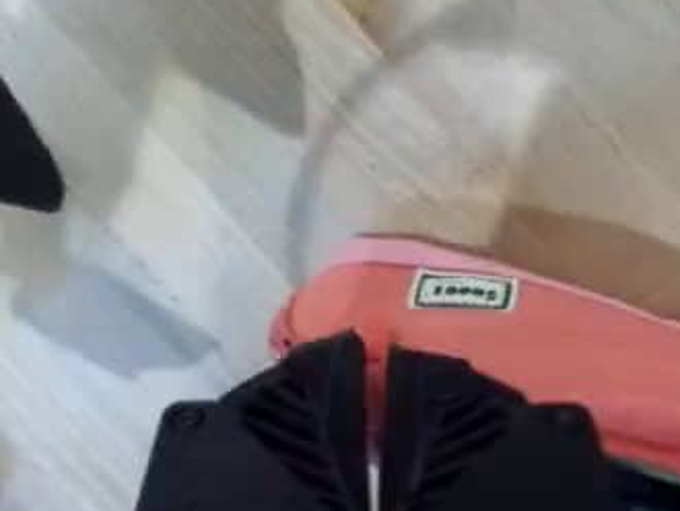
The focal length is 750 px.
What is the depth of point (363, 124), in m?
0.291
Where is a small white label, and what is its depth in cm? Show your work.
Location: (448, 289)
Edge pixels: (411, 289), (516, 292)
Span in pixels = sqrt((516 - 411)^2 + (292 - 289)^2) = 105 px
Physical span ≈ 3.7 cm
Depth = focal length * physical span / span in pixels = 750 * 3.7 / 105 = 26.4 cm
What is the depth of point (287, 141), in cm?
30.0
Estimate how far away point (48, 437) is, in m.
0.373
